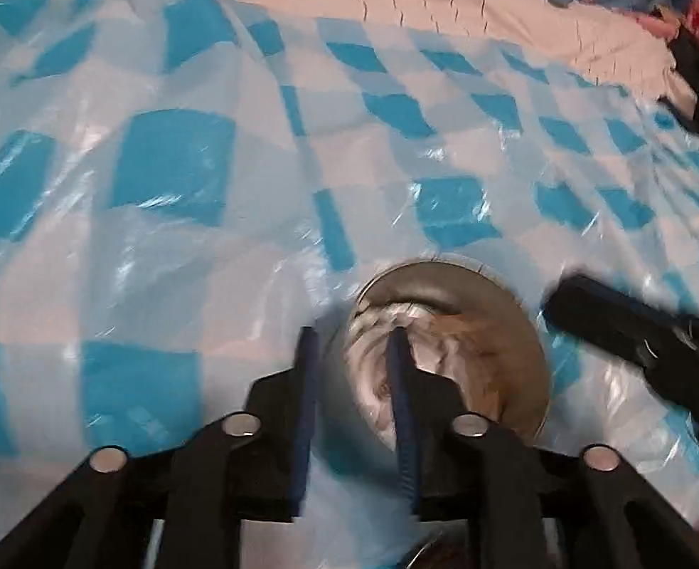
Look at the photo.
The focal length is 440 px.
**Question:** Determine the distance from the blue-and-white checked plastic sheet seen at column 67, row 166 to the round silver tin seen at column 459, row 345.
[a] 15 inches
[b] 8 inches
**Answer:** b

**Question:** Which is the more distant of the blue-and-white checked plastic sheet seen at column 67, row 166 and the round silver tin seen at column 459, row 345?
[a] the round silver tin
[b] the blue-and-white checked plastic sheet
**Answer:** a

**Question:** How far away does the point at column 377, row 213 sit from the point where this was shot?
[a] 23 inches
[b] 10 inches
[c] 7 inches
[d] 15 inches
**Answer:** b

